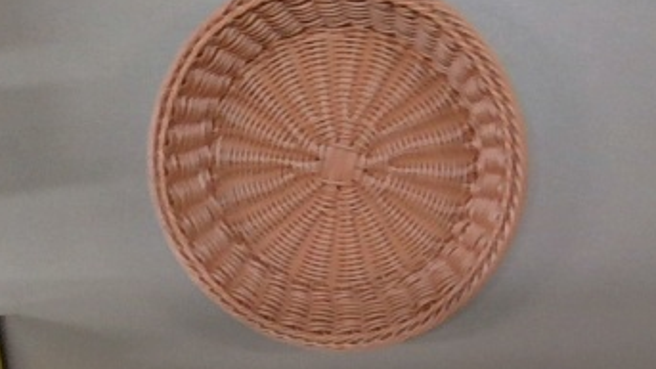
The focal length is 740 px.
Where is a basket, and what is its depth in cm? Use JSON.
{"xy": [339, 129], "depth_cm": 60.8}
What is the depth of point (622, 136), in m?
0.62
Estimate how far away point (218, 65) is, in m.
0.58
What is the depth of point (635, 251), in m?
0.65
